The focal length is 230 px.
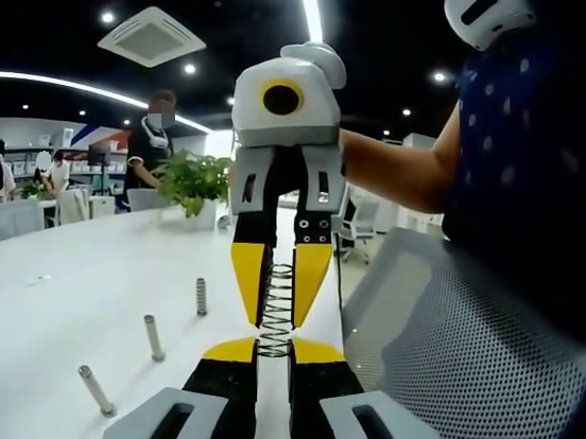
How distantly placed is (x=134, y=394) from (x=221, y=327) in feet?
0.523

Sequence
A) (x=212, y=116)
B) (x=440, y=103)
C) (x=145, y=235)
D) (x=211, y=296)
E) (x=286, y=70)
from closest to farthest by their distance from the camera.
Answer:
(x=286, y=70) < (x=211, y=296) < (x=145, y=235) < (x=440, y=103) < (x=212, y=116)

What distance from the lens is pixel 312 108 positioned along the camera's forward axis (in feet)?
0.454

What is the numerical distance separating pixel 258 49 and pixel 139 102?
2282 millimetres

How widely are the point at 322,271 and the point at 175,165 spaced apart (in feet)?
2.663

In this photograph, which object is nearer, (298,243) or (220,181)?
(298,243)

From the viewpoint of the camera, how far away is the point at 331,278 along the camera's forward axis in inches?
19.79

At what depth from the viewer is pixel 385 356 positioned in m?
0.200

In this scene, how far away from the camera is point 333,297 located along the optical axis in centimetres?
40.4

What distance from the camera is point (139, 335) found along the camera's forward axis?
0.687ft

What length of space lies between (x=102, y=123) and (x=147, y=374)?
16.965 feet

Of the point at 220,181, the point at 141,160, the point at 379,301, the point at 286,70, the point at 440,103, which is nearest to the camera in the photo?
the point at 286,70

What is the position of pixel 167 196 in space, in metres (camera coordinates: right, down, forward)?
(-0.483, -0.095, 0.768)

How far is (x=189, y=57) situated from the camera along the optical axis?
2426 millimetres

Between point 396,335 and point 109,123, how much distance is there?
5.338 m

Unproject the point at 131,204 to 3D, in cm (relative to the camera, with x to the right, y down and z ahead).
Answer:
(-99.8, -11.3, 113.0)

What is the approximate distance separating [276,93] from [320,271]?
4.42 inches

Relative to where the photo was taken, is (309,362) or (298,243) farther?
(298,243)

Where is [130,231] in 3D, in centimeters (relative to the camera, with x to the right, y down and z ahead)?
(-63.2, 3.8, 70.7)

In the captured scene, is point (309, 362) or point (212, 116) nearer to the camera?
point (309, 362)

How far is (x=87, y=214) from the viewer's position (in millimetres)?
1805

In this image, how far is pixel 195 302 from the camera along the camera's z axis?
0.322 metres

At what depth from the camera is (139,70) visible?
2352mm
